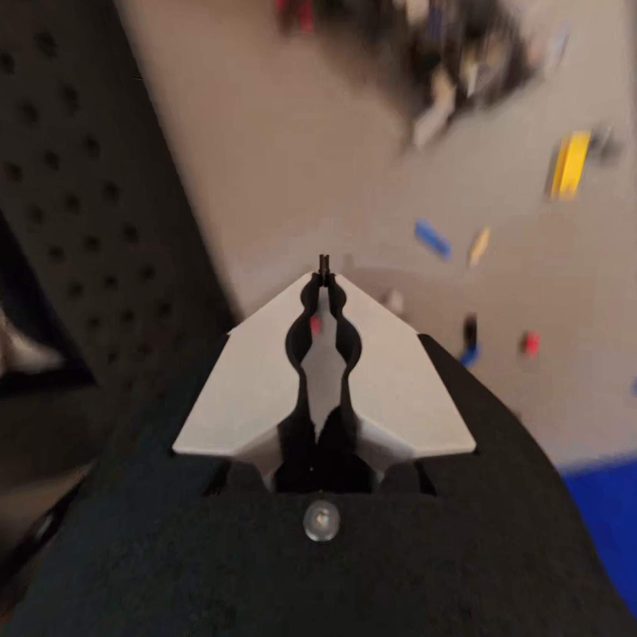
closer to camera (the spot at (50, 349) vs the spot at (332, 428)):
spot at (332, 428)
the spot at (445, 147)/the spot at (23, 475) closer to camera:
spot at (445, 147)
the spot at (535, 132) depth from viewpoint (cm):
14.0
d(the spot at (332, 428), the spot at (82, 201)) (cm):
19.7
